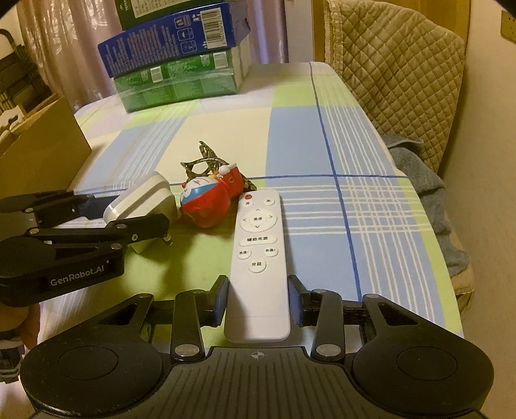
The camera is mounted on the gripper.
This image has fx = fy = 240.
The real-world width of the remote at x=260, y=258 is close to 3.4 cm.
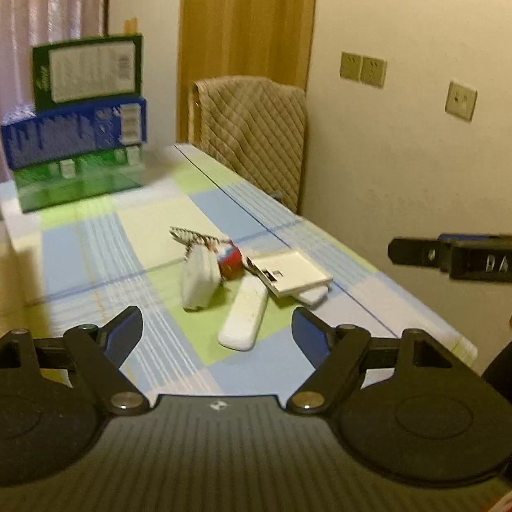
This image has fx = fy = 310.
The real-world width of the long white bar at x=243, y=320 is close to 4.0 cm.
